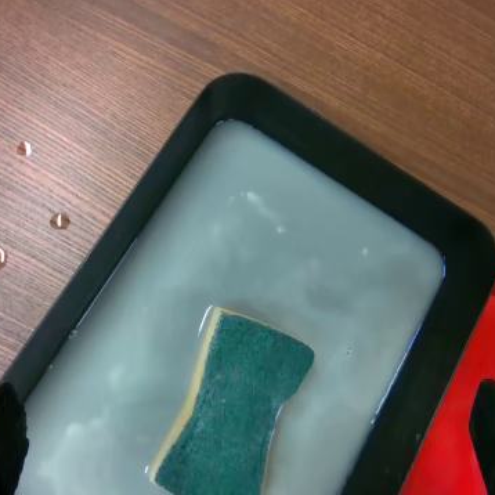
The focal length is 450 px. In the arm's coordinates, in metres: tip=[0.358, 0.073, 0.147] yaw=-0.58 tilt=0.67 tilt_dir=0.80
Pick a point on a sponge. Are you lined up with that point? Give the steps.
Sponge: pixel (255, 362)
Where the gripper would land, going straight down: (205, 366)
Error right in the picture ≈ 0.024 m
Error up in the picture ≈ 0.001 m
Picture right, in the arm's axes = (cos(yaw), sin(yaw)) = (cos(-0.58), sin(-0.58)) = (0.836, -0.548)
Picture up, in the arm's axes = (-sin(yaw), cos(yaw)) = (0.548, 0.836)
Move = error right · picture right + error up · picture up = 0.024 · (0.836, -0.548) + 0.001 · (0.548, 0.836) = (0.021, -0.012) m
Goal = tip + move = (0.358, 0.073) + (0.021, -0.012) = (0.379, 0.061) m
Distance to move = √(0.021² + (-0.012)²) = 0.024 m
Lined up (within 0.02 m)? 0.024 ≥ 0.02, so no
